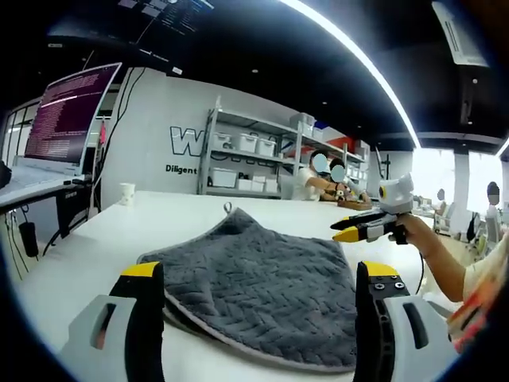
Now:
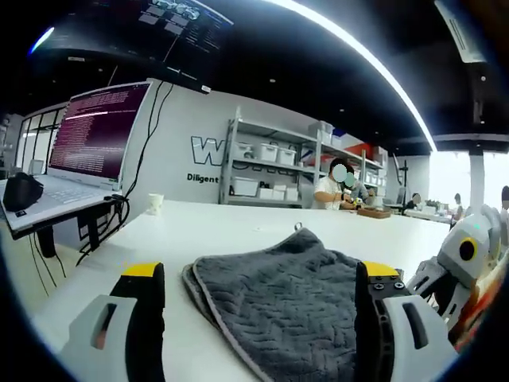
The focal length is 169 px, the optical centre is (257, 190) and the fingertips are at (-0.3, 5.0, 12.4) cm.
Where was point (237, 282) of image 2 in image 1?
[199, 277]
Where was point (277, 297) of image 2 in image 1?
[242, 284]
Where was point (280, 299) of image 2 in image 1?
[246, 285]
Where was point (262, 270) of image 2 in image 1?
[216, 259]
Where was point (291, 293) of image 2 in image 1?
[252, 277]
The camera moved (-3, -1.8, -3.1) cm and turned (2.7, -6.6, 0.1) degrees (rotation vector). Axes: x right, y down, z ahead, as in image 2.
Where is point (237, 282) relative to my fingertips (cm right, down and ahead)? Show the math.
Match in image 1: (199, 277)
Lens distortion: too large to triangulate
Depth ≈ 24.1 cm
Right of the camera ≈ -3.3 cm
Down from the camera ≈ 14.8 cm
Offset = (right, down, depth) − fingertips = (-3.3, 14.8, 24.1) − (-0.3, 5.0, 12.4) = (-3.0, 9.8, 11.7) cm
Would the fingertips close on that exact spot? no
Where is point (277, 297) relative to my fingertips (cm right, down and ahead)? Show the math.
Match in image 1: (242, 284)
Lens distortion: too large to triangulate
Depth ≈ 21.6 cm
Right of the camera ≈ 3.1 cm
Down from the camera ≈ 16.0 cm
Offset = (right, down, depth) − fingertips = (3.1, 16.0, 21.6) − (-0.3, 5.0, 12.4) = (3.4, 11.0, 9.2) cm
Would the fingertips close on that exact spot? no
